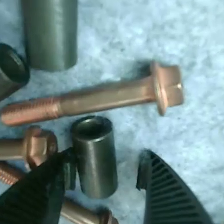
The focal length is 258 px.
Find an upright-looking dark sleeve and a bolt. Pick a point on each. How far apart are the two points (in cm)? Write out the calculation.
Upright-looking dark sleeve: pixel (94, 155), depth ≈ 10.3 cm
Bolt: pixel (93, 97), depth ≈ 9.8 cm
Offset across the image ≈ 2.3 cm
Depth offset = 10.3 − 9.8 = 0.5 cm
Straight-line distance = √(offset across the image² + depth offset²) = √(2.3² + 0.5²) = 2.4 cm
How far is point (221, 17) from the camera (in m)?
0.087
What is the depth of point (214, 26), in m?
0.089
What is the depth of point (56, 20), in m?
0.078
